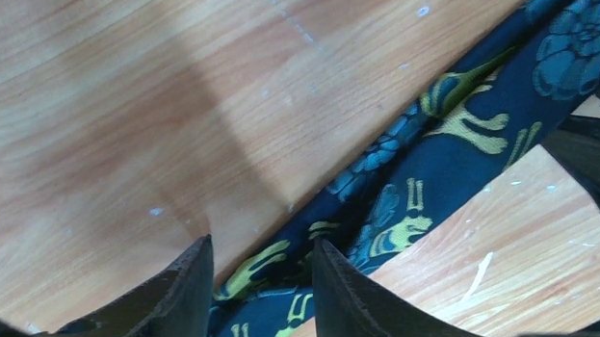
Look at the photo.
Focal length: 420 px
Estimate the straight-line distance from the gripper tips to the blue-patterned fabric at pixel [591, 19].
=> 0.125 metres
